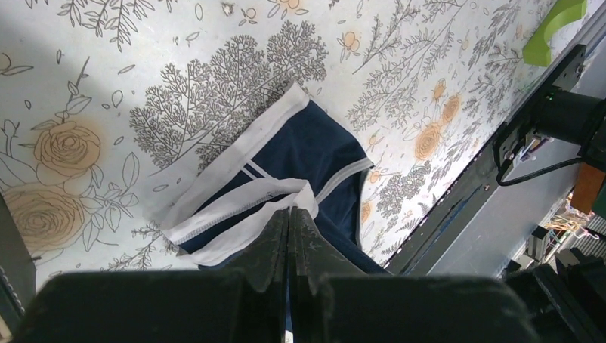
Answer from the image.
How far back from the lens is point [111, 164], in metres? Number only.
0.170
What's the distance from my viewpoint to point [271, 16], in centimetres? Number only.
18.8
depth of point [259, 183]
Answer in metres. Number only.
0.207
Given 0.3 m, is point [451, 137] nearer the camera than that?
Nope.
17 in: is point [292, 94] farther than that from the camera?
Nope.
